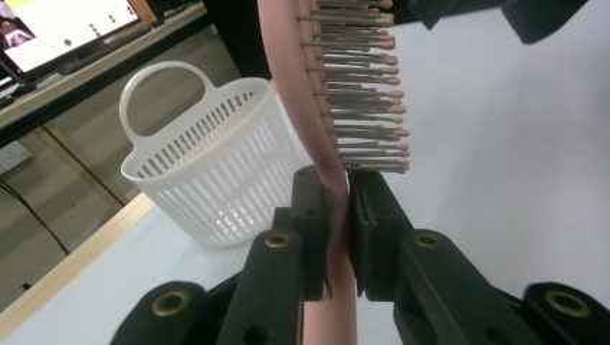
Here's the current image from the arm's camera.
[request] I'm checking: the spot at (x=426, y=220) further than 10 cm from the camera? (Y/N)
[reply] Y.
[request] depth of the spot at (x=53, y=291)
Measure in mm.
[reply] About 344 mm.
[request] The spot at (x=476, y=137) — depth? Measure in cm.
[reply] About 26.6 cm.
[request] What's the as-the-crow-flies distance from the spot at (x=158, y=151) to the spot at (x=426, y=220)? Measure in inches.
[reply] About 8.7 in.
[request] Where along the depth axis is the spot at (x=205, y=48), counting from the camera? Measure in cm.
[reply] About 150.0 cm.
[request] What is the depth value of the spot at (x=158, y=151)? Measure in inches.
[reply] About 10.5 in.
